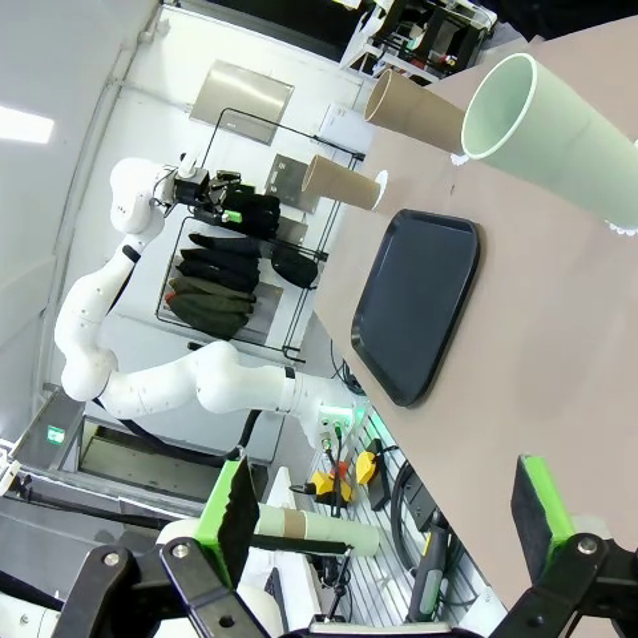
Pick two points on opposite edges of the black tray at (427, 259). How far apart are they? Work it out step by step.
Actual span ~ 26.2 cm
Edge pixels: (381, 383), (443, 217)
Span in the image = sqrt((443 - 381)**2 + (383 - 217)**2) = 177 px
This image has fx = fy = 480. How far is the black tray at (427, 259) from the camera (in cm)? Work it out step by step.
Distance from the camera = focal length * actual span / span in the image = 480 * 26.2 / 177 = 71.1 cm
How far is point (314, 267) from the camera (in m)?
4.298
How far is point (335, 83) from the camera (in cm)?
406.7
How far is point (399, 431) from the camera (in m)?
0.648
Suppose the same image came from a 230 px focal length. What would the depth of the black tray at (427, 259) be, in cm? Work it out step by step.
Distance from the camera = focal length * actual span / span in the image = 230 * 26.2 / 177 = 34.0 cm
